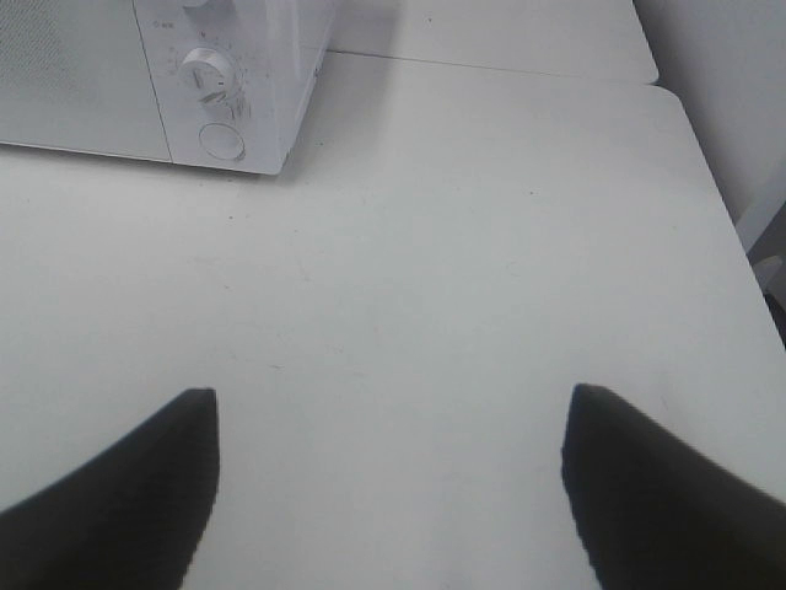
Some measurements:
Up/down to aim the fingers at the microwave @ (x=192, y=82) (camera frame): Up.
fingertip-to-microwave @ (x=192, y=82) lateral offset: 13.7 centimeters left.
